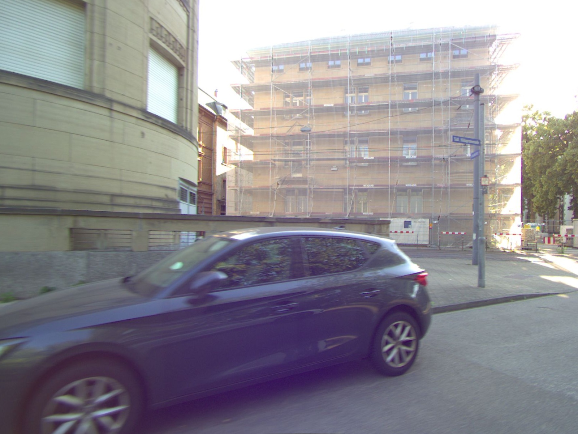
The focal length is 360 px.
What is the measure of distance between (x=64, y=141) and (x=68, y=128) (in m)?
0.24

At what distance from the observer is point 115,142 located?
8.02 meters

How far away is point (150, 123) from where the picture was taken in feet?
29.3

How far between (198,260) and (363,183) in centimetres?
2458

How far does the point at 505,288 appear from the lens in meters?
8.15

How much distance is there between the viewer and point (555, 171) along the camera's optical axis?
39998 millimetres

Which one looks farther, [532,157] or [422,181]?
[532,157]

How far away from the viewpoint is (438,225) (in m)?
26.4

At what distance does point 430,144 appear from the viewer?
25125mm

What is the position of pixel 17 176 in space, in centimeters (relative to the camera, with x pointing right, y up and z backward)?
(-491, 71, -672)

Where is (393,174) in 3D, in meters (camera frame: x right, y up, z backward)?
(8.19, 3.18, -27.38)

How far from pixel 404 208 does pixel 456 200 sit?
3.83 meters

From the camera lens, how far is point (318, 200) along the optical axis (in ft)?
94.8

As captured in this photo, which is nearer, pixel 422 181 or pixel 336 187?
pixel 422 181

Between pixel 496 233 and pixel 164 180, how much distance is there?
2276 cm

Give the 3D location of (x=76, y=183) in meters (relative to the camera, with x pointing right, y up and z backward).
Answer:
(-4.26, 0.64, -7.38)

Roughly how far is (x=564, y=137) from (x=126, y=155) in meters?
46.8

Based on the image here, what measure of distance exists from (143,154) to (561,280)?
1175cm

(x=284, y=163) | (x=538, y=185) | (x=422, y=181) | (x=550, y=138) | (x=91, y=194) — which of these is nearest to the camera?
(x=91, y=194)

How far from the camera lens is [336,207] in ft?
93.4

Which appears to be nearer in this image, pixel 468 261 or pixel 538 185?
pixel 468 261

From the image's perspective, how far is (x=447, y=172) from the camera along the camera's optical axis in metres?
26.2

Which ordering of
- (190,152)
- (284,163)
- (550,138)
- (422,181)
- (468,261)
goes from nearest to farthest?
(190,152) < (468,261) < (422,181) < (284,163) < (550,138)
